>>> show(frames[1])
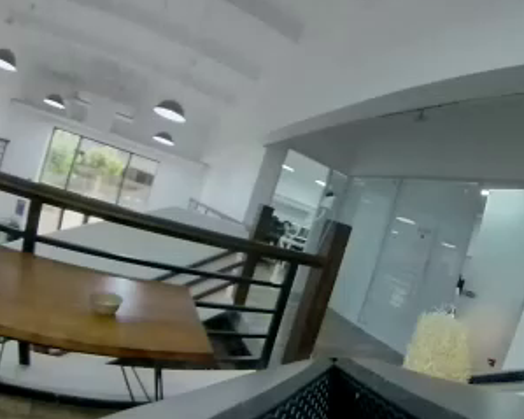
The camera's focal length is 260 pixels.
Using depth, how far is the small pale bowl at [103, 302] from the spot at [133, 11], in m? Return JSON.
{"value_m": 4.78}
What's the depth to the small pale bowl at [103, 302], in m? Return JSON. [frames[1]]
{"value_m": 0.85}
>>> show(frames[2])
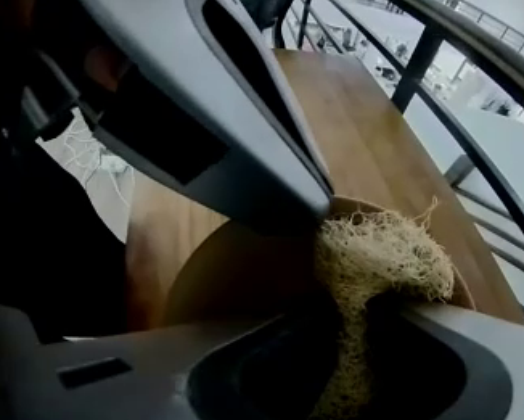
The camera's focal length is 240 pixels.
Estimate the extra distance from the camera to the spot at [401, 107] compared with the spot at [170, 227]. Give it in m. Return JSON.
{"value_m": 0.25}
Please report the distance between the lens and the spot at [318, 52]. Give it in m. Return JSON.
{"value_m": 0.69}
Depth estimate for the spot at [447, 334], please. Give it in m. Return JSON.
{"value_m": 0.05}
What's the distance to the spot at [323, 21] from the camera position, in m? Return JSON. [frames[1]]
{"value_m": 2.86}
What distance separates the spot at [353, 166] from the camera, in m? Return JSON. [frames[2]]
{"value_m": 0.44}
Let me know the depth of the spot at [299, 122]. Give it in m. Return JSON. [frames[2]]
{"value_m": 0.09}
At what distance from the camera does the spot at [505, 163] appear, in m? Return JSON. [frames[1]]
{"value_m": 2.11}
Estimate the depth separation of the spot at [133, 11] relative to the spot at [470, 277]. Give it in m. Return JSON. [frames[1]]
{"value_m": 1.35}
